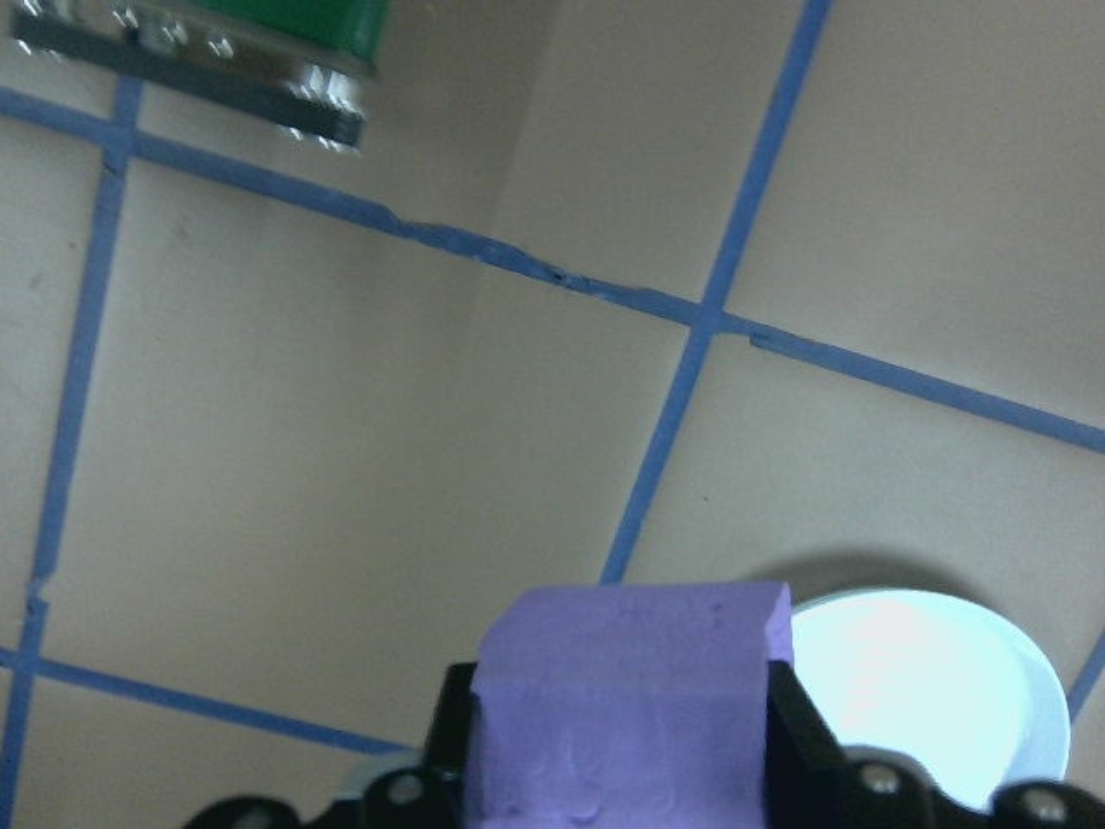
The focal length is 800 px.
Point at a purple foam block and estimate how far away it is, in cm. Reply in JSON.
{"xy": [624, 695], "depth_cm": 13.8}
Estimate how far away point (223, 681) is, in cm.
37.4
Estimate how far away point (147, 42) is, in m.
0.26
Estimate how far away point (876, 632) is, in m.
0.37
